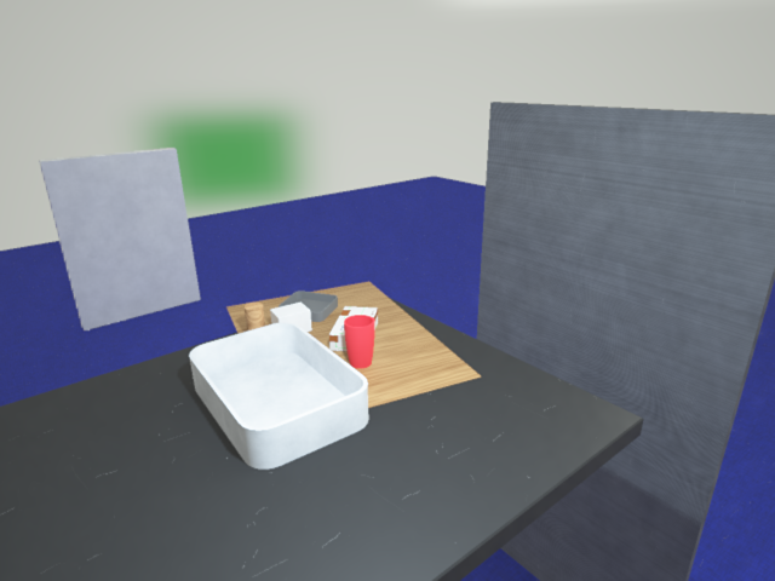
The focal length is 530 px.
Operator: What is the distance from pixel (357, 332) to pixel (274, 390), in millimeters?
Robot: 148
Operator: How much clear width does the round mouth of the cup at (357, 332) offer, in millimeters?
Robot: 41
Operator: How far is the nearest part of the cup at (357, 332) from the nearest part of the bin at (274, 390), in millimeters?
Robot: 42
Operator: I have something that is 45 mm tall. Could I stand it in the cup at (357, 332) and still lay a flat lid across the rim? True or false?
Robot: True
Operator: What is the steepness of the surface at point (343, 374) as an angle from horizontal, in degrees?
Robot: 90
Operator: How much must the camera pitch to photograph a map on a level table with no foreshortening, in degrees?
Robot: 67
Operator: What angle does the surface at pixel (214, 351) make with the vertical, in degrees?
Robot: 0
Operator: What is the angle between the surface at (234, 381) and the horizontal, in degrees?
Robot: 0
